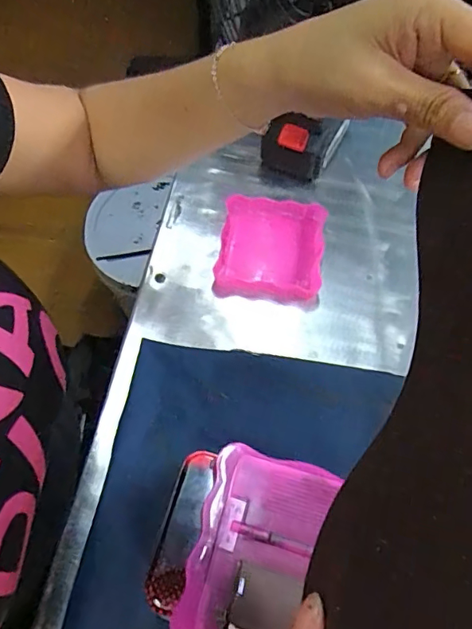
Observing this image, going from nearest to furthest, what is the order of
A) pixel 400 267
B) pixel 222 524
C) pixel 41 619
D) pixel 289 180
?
pixel 222 524 → pixel 41 619 → pixel 400 267 → pixel 289 180

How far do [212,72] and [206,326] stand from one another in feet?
0.852

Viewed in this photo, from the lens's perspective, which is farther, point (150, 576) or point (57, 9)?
point (57, 9)

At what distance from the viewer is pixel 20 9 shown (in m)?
0.517

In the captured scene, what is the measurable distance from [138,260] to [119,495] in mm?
619

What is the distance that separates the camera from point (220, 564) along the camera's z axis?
0.278 meters

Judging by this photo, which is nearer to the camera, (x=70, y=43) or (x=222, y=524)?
(x=222, y=524)

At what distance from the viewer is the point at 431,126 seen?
0.723 feet

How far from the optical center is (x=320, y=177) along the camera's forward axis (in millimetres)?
556

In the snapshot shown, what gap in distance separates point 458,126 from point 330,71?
6.3 centimetres

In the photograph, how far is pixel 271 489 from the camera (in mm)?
292

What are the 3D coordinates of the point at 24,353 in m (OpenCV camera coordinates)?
(-0.115, 0.021, 0.264)

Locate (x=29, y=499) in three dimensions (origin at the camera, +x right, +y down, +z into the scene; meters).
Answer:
(-0.110, 0.098, 0.265)

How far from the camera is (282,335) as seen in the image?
0.487 m

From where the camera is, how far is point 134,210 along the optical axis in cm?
99.8

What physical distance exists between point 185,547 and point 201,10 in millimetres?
444

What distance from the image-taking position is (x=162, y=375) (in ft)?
1.454

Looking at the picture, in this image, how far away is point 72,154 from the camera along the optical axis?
359mm

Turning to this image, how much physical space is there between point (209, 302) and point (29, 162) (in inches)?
8.55

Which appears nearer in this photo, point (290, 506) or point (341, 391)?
point (290, 506)

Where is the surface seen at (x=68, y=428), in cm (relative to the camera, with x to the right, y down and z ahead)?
(-14.4, 9.8, 42.7)

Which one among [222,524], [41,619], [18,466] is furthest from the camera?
[41,619]

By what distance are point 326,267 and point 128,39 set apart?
12.68 inches
